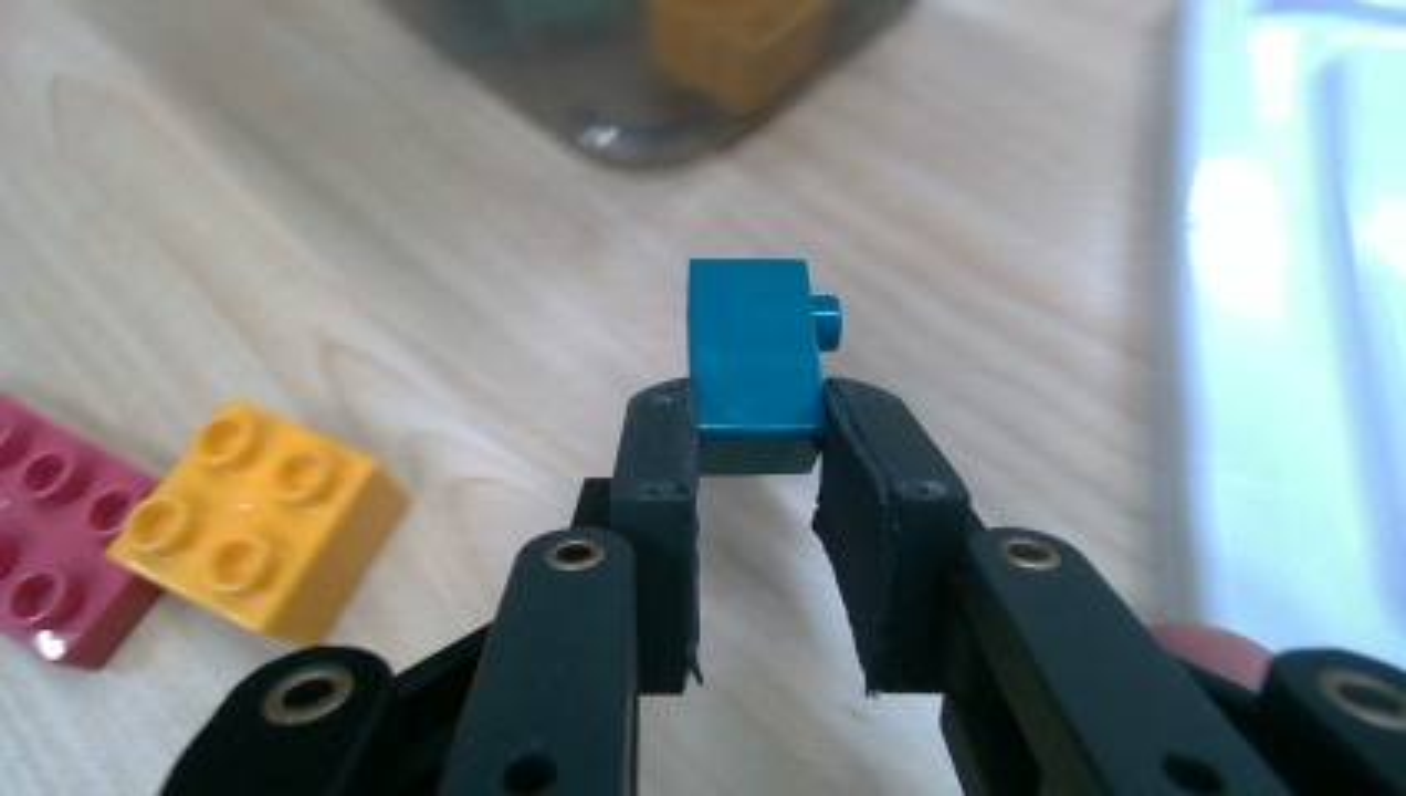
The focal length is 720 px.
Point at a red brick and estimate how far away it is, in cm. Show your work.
Pixel: (58, 529)
Edge pixels: (81, 439), (81, 664)
Size in pixels = 664 - 439 = 225 px
True size ~ 4.1 cm
Distance from the camera = focal length * true size / size in pixels = 720 * 4.1 / 225 = 13.1 cm
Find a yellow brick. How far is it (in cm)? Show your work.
Pixel: (256, 515)
Edge pixels: (168, 472), (364, 570)
Size in pixels = sqrt((364 - 168)**2 + (570 - 472)**2) = 219 px
True size ~ 3.6 cm
Distance from the camera = focal length * true size / size in pixels = 720 * 3.6 / 219 = 11.8 cm
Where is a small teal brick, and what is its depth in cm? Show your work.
Pixel: (754, 349)
Edge pixels: (691, 366), (820, 366)
Size in pixels = 820 - 691 = 129 px
True size ~ 1.8 cm
Distance from the camera = focal length * true size / size in pixels = 720 * 1.8 / 129 = 10.0 cm
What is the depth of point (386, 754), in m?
0.057
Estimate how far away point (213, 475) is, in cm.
12.2
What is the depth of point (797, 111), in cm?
18.8
